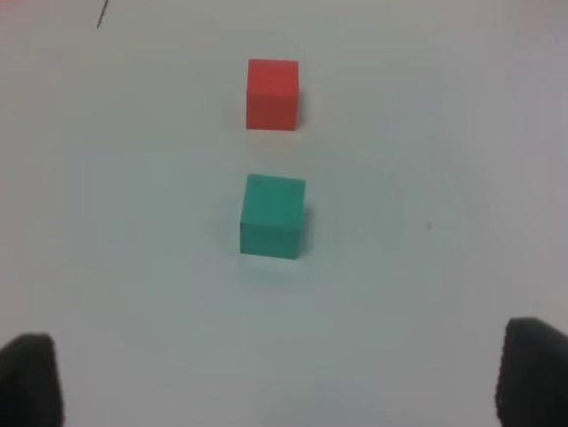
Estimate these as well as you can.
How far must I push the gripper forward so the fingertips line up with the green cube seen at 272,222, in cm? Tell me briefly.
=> 25.1 centimeters from the fingertips.
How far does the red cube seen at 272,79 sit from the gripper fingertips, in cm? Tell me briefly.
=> 37.4 centimeters from the fingertips.
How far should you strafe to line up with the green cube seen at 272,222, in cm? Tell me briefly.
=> 1.7 centimeters right.
